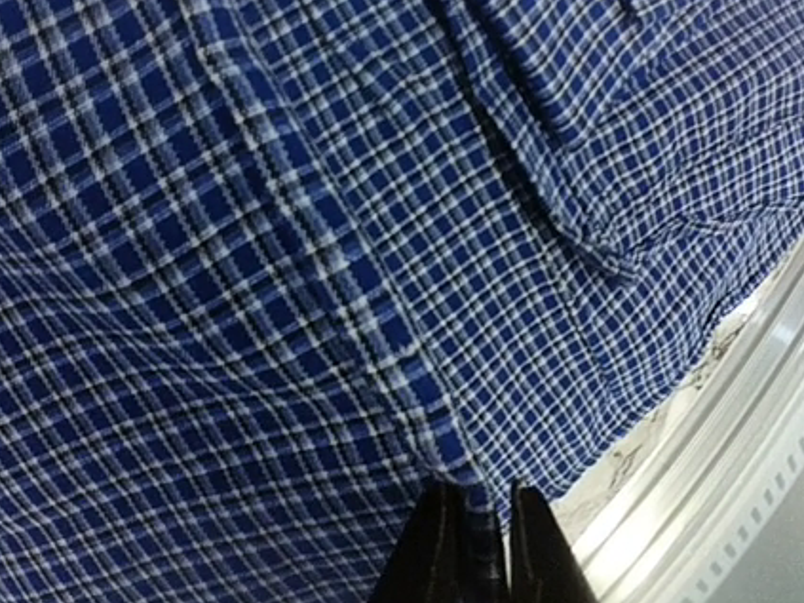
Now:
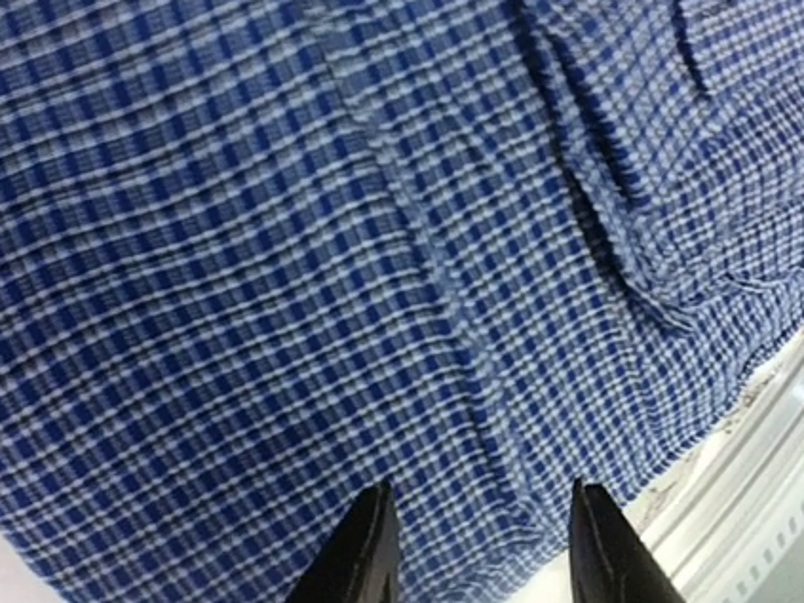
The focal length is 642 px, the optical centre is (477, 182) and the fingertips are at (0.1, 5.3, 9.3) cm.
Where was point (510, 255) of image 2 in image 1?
[422, 203]
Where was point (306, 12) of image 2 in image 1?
out of view
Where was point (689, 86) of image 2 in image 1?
[614, 8]
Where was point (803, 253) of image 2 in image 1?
[765, 190]
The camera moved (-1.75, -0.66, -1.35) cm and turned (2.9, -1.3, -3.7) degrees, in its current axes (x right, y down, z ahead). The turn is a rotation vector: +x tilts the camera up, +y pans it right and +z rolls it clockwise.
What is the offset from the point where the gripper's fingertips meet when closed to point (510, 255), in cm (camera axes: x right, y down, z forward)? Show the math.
Match in image 1: (422, 203)
Lens distortion: small
Corrected for the turn = (422, 203) rotated by (-2.9, 1.3, 3.7) degrees = (434, 232)
Shift in x = 434 − 510 = -76 px
Pixels from centre = 434 − 477 = -43 px
Depth = (focal length × move right − pixels from centre × move ahead) / shift = (642 × (-1.75) − (-43) × (-1.35)) / (-76) = (-1123.5 − 58.05) / (-76) = -1181.55 / (-76) = 15.5 cm
Right of the camera = (x − centre x) × depth / focal length = (510 − 477) × 15.5 / 642 = 0.8 cm
Down from the camera = (y − centre y) × depth / focal length = (255 − 182) × 15.5 / 642 = 1.8 cm
From the fingertips = (right, down, depth) − fingertips = (0.8, 1.8, 15.5) − (0.1, 5.3, 9.3) = (0.7, -3.5, 6.2) cm
Between the fingers? no
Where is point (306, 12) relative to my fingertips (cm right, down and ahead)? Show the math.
Match in image 1: out of view, so can't triangulate
Depth ≈ 12.1 cm
Right of the camera ≈ -3.4 cm
Down from the camera ≈ -3.4 cm
From the fingertips = (right, down, depth) − fingertips = (-3.4, -3.4, 12.1) − (0.1, 5.3, 9.3) = (-3.5, -8.7, 2.8) cm
Between the fingers? no
